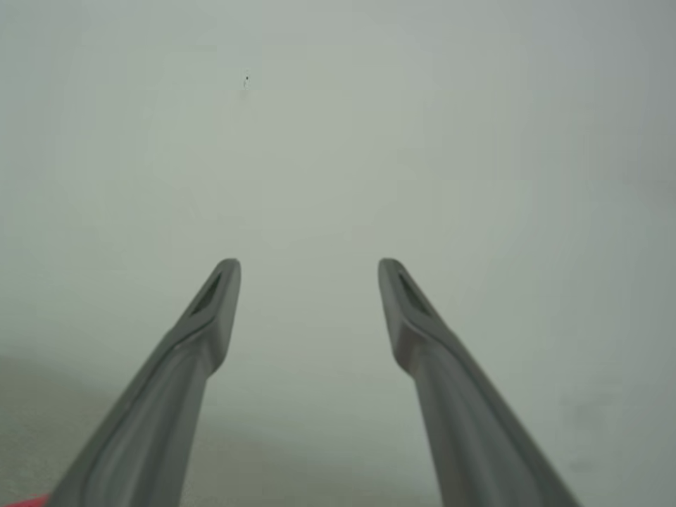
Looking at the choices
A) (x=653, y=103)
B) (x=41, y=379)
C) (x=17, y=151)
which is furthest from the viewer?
(x=17, y=151)

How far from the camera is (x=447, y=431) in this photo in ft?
0.216

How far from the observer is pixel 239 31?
575 millimetres

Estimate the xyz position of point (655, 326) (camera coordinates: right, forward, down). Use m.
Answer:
(0.487, 0.551, 0.112)

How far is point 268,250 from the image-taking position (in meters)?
0.590

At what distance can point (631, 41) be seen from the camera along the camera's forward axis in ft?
1.760

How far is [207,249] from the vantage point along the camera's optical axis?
0.600m

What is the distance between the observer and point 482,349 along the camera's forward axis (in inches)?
22.37

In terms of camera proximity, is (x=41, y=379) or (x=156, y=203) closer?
(x=41, y=379)

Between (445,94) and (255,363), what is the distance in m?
0.555

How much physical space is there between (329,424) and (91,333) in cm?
49.5

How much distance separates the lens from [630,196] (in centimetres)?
54.8

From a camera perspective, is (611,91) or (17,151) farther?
(17,151)

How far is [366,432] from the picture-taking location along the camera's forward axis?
0.590 meters

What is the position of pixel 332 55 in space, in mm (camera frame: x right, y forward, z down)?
(-11, 565, -330)

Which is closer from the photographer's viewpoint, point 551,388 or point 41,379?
point 41,379

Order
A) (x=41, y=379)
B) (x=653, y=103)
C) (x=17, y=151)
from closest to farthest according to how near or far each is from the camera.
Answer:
(x=41, y=379) < (x=653, y=103) < (x=17, y=151)

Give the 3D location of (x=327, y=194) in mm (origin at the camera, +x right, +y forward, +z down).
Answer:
(-20, 579, -100)

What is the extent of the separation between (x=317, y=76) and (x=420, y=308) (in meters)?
0.575

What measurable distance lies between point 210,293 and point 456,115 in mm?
567

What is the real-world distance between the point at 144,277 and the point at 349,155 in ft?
1.440

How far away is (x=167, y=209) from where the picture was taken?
603 mm

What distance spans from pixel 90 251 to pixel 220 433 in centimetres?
44.9
